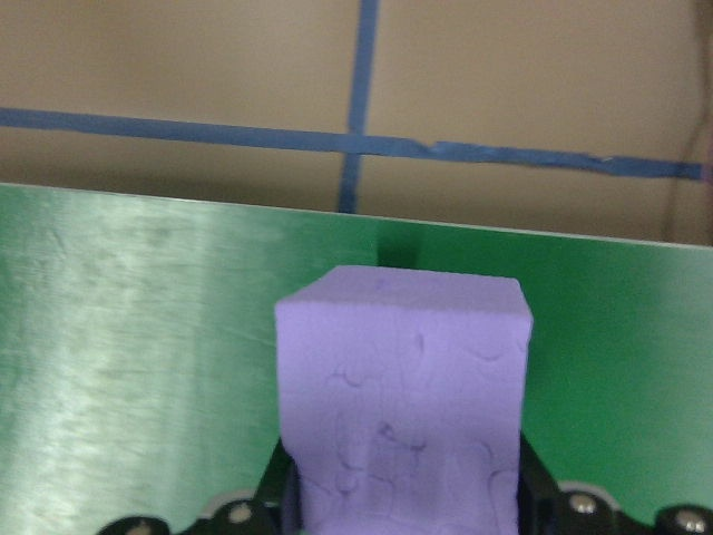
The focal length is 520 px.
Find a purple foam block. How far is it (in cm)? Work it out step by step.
Pixel: (402, 362)
Endpoints: (280, 400), (521, 400)
Size in the image = 521 - 280 = 241 px
Real size ~ 6.0 cm
Distance = focal length * real size / size in the image = 520 * 6.0 / 241 = 12.9 cm
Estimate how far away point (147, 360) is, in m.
0.210
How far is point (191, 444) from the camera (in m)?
0.211
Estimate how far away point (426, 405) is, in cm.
12.6
